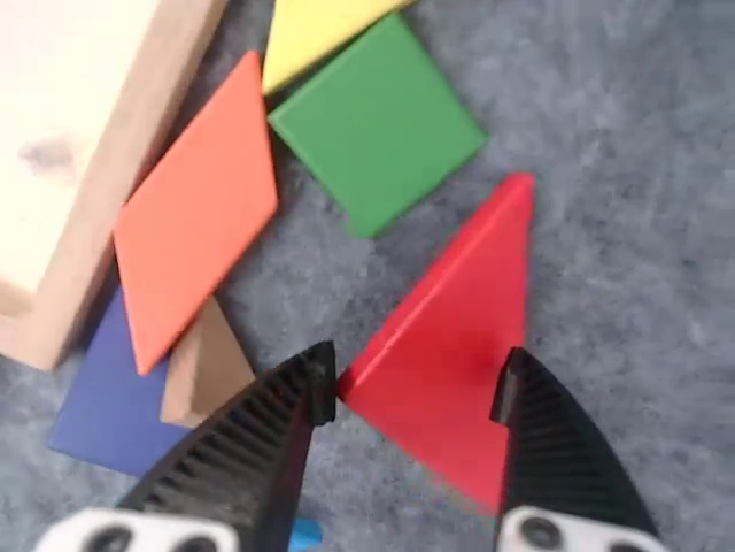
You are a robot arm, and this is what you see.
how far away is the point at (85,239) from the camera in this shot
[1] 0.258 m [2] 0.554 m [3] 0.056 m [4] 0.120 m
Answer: [4] 0.120 m
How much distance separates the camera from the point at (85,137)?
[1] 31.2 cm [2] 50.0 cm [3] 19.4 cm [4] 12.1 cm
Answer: [4] 12.1 cm
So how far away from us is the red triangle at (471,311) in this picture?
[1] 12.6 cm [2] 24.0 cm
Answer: [1] 12.6 cm
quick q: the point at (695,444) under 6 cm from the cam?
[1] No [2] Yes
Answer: [1] No
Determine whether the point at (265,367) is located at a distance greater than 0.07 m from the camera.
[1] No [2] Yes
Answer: [2] Yes
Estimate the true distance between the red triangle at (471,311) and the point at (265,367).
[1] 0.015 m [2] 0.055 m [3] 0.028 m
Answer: [2] 0.055 m
